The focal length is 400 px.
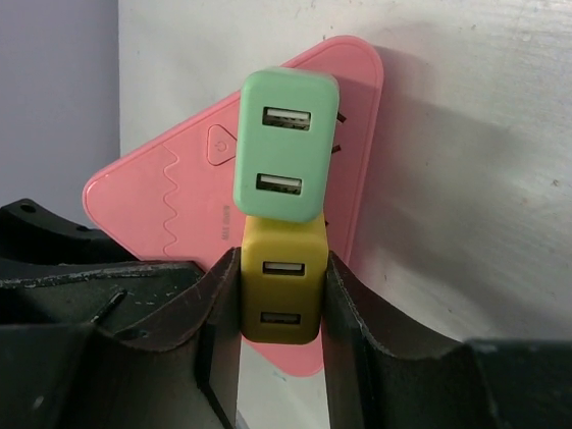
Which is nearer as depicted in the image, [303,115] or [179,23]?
[303,115]

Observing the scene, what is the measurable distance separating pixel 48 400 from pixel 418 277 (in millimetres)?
151

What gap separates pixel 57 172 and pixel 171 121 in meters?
0.276

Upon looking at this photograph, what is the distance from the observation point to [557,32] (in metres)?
0.111

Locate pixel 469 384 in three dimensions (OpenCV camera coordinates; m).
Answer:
(0.014, 0.013, 0.031)

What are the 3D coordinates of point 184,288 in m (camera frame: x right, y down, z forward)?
(-0.044, 0.032, 0.172)

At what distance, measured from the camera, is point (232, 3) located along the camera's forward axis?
0.251 m

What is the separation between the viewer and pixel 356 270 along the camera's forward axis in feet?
0.631

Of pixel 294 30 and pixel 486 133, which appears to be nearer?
pixel 486 133

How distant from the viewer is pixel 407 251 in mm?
166

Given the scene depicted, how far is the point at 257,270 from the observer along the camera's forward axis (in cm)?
12.1

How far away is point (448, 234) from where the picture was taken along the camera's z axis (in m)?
0.149

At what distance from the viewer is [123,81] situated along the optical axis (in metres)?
0.486

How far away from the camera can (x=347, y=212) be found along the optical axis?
15.9cm

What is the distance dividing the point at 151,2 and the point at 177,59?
8.2cm

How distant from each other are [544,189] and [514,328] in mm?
48

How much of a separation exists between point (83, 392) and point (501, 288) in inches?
5.39

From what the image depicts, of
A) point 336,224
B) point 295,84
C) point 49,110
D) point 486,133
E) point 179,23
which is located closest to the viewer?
point 295,84

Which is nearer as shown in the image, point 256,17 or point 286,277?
point 286,277

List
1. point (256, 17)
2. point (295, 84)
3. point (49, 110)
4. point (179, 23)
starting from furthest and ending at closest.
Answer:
point (49, 110) → point (179, 23) → point (256, 17) → point (295, 84)

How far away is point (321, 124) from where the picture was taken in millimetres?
107

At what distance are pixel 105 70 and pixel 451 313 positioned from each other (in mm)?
521

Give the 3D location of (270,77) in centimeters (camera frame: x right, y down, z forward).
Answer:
(-0.4, -3.5, 10.3)
